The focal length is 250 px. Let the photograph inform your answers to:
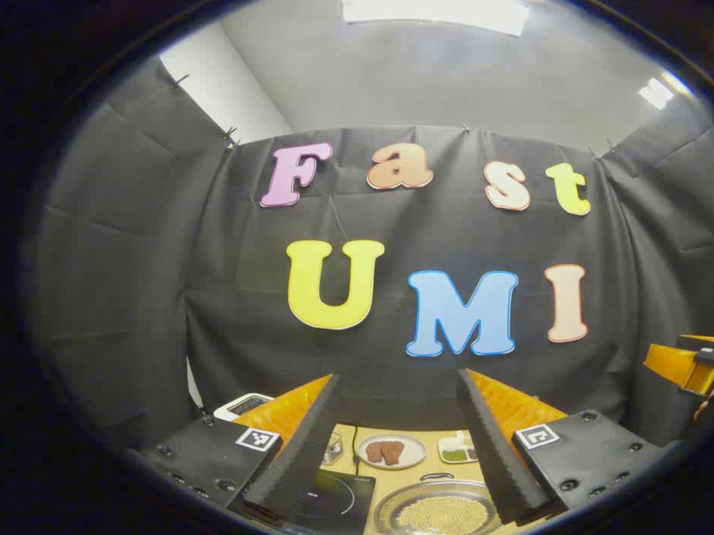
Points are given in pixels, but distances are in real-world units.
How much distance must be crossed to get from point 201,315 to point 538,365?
133.7 centimetres

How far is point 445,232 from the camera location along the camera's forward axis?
2.526ft

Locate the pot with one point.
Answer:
[437, 513]

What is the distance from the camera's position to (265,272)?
866 mm

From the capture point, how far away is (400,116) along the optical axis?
1.974 m

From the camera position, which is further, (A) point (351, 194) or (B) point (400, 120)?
(B) point (400, 120)

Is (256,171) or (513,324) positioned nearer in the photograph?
(513,324)

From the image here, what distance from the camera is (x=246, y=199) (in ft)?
3.172

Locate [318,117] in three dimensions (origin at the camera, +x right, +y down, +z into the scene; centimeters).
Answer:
(-49.2, -182.0, 214.9)

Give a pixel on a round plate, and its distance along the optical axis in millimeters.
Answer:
(391, 451), 553 millimeters

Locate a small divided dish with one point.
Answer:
[458,450]

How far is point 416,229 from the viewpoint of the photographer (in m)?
0.790

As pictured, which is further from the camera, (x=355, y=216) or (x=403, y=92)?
(x=403, y=92)

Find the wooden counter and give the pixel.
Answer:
(433,467)

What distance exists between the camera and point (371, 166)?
88.1 cm

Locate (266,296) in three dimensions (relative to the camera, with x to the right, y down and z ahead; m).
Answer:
(-0.334, 0.120, 0.845)

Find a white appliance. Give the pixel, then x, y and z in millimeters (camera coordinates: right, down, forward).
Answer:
[242,404], at (-387, 486, 601)

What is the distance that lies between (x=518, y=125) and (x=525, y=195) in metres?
1.778

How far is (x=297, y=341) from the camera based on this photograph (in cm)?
80.9

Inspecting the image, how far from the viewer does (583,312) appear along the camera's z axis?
1.935ft

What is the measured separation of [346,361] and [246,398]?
15.63 inches

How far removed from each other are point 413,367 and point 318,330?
0.348 metres

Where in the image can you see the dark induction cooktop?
(334,498)
